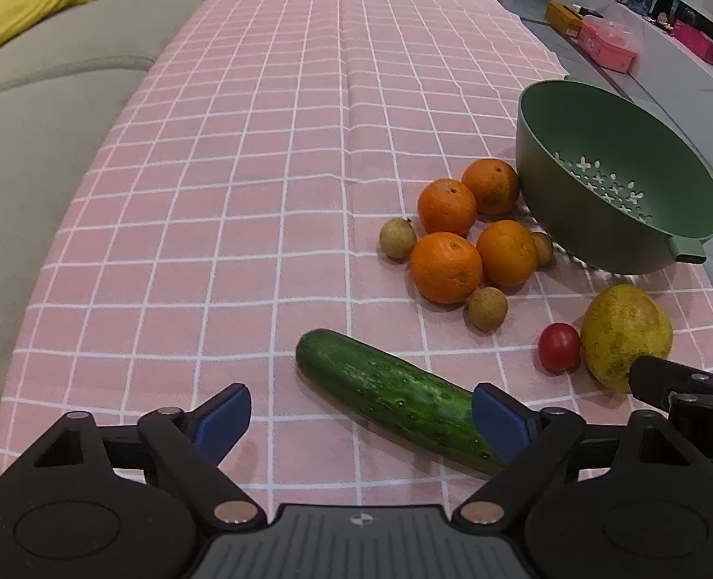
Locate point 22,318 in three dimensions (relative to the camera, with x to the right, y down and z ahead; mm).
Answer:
(-281, 24, 271)

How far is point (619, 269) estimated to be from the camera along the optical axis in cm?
26.6

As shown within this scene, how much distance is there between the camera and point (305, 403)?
9.03 inches

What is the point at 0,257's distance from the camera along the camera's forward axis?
290mm

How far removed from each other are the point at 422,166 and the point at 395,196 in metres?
0.047

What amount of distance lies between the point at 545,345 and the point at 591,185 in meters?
0.212

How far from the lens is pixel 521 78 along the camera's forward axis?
0.478 m

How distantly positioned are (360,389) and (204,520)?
151 millimetres

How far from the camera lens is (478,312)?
0.251 m

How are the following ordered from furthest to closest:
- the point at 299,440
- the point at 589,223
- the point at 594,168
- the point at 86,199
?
the point at 594,168 → the point at 86,199 → the point at 589,223 → the point at 299,440

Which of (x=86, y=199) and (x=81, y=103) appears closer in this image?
(x=86, y=199)

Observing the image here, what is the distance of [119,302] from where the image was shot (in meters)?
0.261

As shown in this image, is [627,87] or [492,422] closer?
[492,422]

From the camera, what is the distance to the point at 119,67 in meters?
0.521

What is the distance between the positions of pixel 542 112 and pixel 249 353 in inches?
12.37

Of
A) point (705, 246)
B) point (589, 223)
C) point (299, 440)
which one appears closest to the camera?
point (299, 440)

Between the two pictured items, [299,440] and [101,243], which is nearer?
[299,440]

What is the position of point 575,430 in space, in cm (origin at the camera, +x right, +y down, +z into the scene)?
(5.0, 3.2, 8.3)

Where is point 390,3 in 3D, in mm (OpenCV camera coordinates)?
(59, -509, 624)

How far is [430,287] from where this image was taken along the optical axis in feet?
0.836

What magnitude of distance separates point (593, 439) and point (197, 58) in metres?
0.589

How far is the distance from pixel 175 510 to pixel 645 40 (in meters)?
2.242

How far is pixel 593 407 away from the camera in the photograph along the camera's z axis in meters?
0.232
